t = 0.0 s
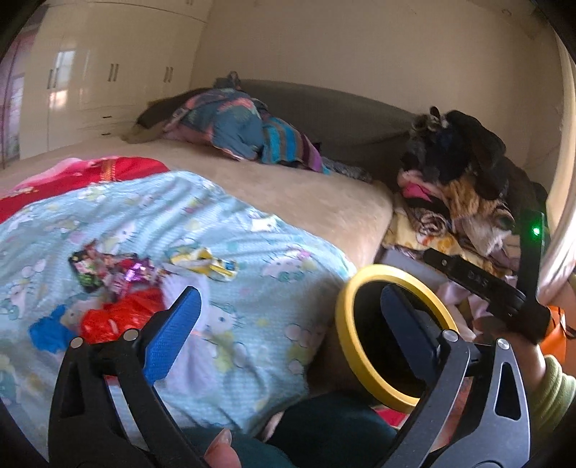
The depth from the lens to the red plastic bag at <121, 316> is 17.4 centimeters.
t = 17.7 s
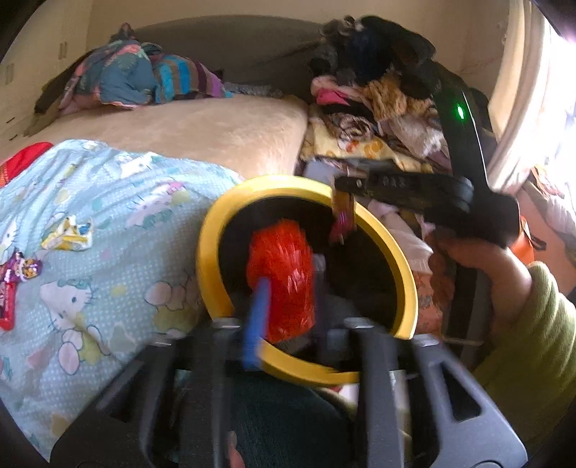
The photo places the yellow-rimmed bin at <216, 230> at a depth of 20.3 centimeters.
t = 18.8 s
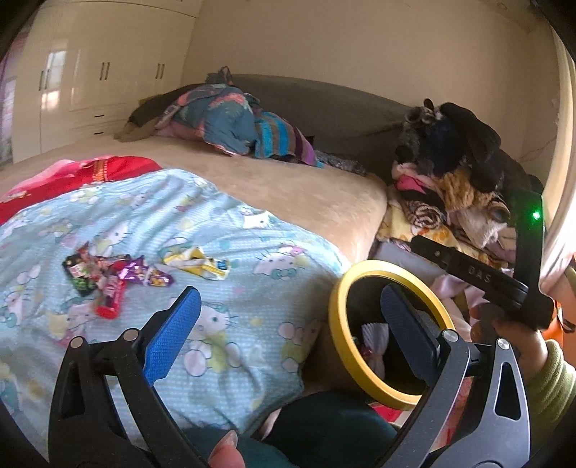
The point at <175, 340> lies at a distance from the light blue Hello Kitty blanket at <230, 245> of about 32.8 centimeters.
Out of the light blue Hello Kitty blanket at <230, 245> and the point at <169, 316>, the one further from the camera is the light blue Hello Kitty blanket at <230, 245>.
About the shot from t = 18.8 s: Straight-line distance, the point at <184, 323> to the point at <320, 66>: 213.5 centimeters.
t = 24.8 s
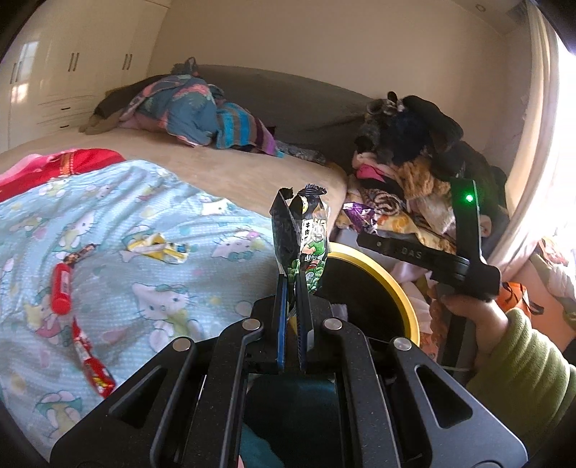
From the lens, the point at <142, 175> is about 51.6 centimeters away.
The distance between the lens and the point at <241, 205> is 60.4 centimeters.
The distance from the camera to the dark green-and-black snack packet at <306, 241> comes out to 12.4 centimeters.
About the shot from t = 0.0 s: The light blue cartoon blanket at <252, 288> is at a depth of 33.6 centimeters.
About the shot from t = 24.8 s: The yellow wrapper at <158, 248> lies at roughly 31.6 centimeters from the camera.
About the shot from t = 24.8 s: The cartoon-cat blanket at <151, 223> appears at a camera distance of 38.0 centimeters.
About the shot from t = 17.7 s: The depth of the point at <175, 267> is 22.1 centimeters.
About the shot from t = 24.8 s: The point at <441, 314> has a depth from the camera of 18.0 centimeters.
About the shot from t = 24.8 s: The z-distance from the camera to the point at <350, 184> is 128.7 centimeters.
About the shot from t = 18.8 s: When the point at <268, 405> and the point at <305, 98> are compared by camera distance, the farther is the point at <305, 98>.
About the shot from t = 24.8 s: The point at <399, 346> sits 6.3 centimeters from the camera.
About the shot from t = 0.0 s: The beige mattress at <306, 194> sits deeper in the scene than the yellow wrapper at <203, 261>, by 51.8 centimeters.
